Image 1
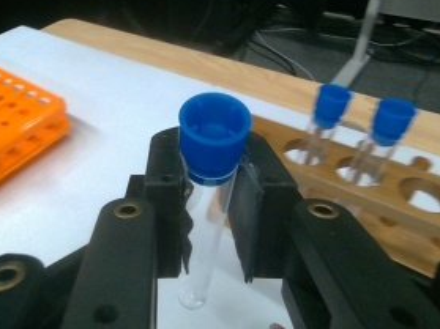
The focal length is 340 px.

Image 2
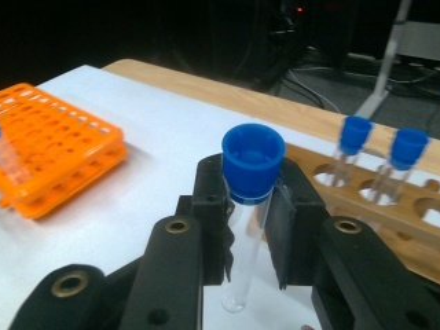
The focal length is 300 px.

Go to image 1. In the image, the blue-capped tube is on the right.
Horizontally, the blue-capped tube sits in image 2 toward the right.
